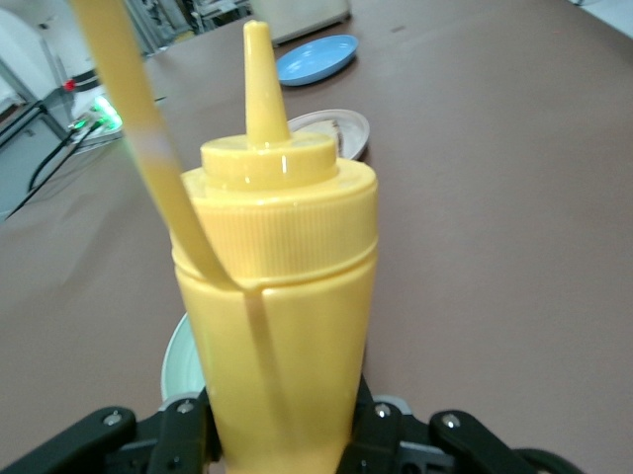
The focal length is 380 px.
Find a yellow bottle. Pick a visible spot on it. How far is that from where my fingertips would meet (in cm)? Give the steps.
Where the fingertips would meet: pixel (293, 377), depth ≈ 16.4 cm
Yellow bottle: pixel (287, 209), depth ≈ 7.0 cm
Ahead = object depth − fingertip depth = 7.0 − 16.4 = -9.4 cm
Right of the fingertips ≈ 0.5 cm
Down from the fingertips ≈ -6.5 cm
Distance = √(ahead² + right² + down²) = √((-9.4)² + 0.5² + (-6.5)²) = 11.4 cm
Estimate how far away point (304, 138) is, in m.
0.08
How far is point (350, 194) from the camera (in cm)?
7.7
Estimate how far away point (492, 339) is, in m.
0.30
